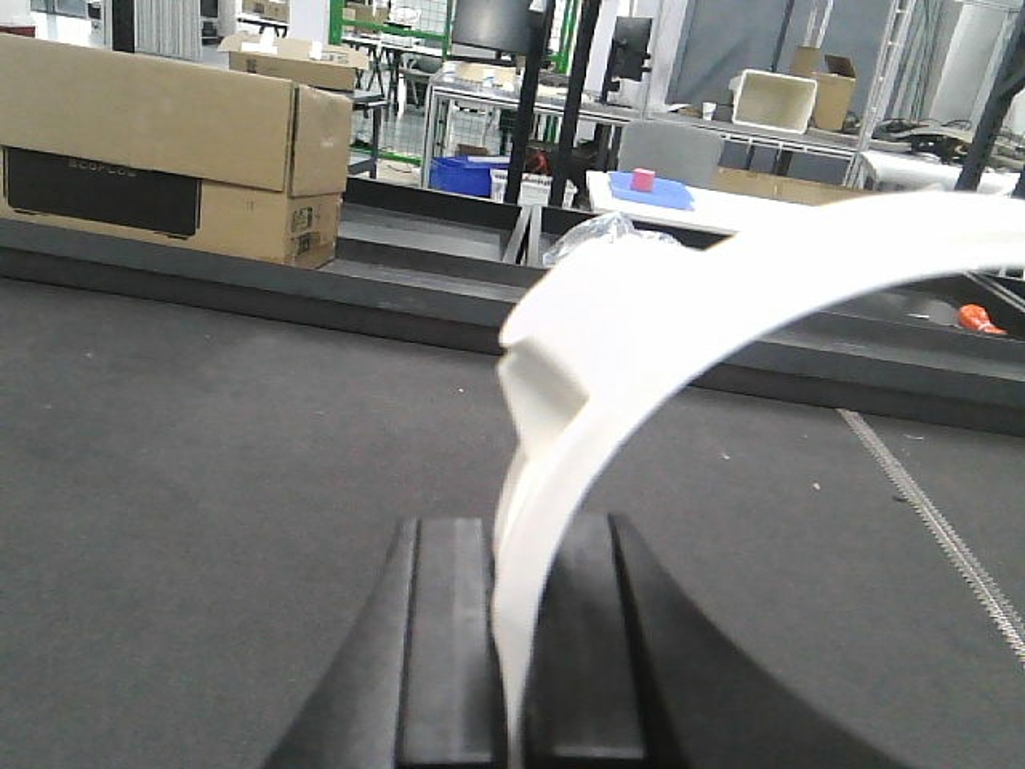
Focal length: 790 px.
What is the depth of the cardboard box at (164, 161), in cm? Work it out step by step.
True size ≈ 22.0 cm
Opposite edges: (151, 240), (181, 63)
Size in the image = √((181 - 151)² + (240 - 63)²) = 180 px
Depth = focal length × true size / size in the image = 790 × 22.0 / 180 = 96.6 cm
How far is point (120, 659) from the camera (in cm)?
50.0
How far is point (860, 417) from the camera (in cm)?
98.8
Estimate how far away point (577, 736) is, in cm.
7.4
